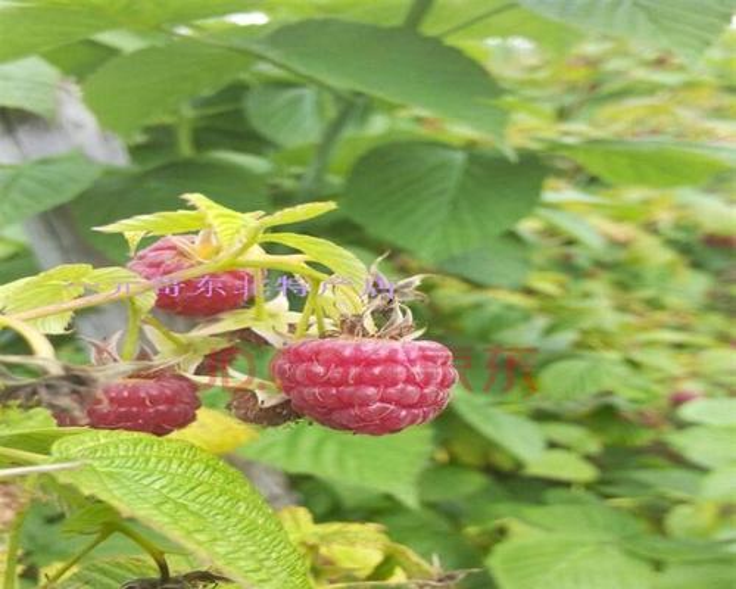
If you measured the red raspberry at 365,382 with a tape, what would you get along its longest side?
2.0cm
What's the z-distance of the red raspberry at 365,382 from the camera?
19.8cm
